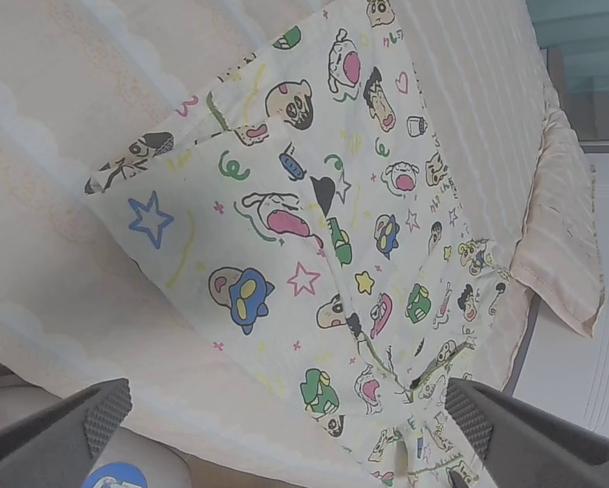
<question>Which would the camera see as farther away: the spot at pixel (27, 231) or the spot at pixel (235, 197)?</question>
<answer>the spot at pixel (235, 197)</answer>
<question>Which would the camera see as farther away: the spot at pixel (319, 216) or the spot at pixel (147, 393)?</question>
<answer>the spot at pixel (319, 216)</answer>
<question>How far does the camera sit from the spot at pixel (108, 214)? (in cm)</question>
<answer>14.4 cm</answer>
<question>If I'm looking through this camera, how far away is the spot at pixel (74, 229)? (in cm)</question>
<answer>14.9 cm</answer>
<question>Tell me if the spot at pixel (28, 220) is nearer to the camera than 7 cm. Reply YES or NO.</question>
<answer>NO</answer>
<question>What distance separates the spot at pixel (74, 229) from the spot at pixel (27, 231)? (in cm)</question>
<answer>2.4 cm</answer>
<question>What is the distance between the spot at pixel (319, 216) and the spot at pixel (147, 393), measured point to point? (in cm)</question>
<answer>17.0 cm</answer>
